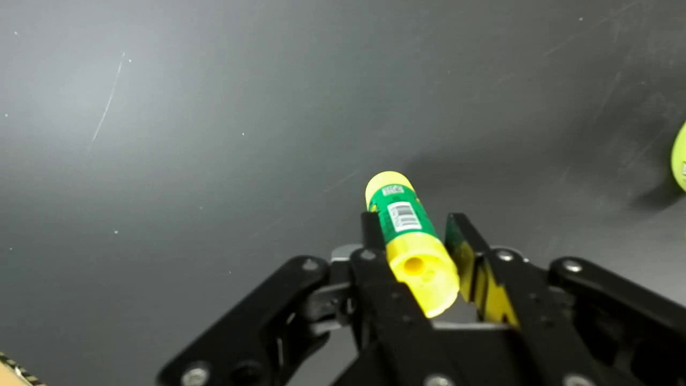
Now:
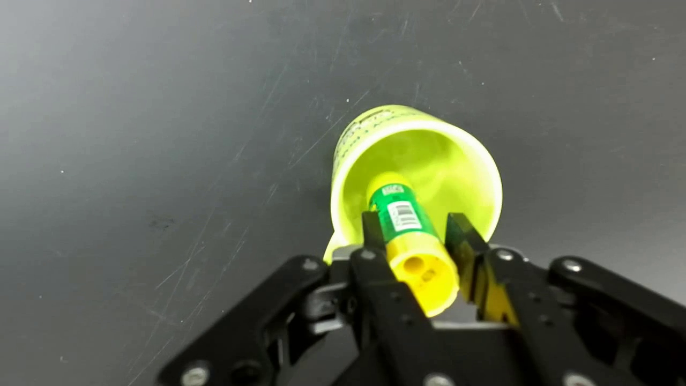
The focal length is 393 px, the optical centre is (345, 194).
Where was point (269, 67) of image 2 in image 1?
[602, 76]
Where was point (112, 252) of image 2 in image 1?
hidden
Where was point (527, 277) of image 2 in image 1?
on the gripper
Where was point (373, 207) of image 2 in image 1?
moved
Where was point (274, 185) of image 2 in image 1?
[604, 193]
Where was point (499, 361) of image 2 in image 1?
on the gripper
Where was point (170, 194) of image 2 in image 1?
[496, 224]
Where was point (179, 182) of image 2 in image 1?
[505, 211]
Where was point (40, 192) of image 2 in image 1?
hidden
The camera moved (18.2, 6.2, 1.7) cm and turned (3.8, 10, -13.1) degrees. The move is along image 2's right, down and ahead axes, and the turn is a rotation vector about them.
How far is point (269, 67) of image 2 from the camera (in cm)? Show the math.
In image 1: (602, 76)
Lens distortion: small
Corrected for the turn = (602, 76) rotated by (-3.8, -10, 13.1) degrees = (526, 160)
Parallax in x = 526 - 269 = 257 px
Pixels from centre = 526 - 345 = 181 px
Depth = (focal length * move right - pixels from centre * move ahead) / parallax = (393 * 18.2 - 181 * 1.7) / 257 = (7152.6 - 307.7) / 257 = 6844.9 / 257 = 26.6 cm
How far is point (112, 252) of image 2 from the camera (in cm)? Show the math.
In image 1: hidden, so can't triangulate
Depth ~ 30.7 cm
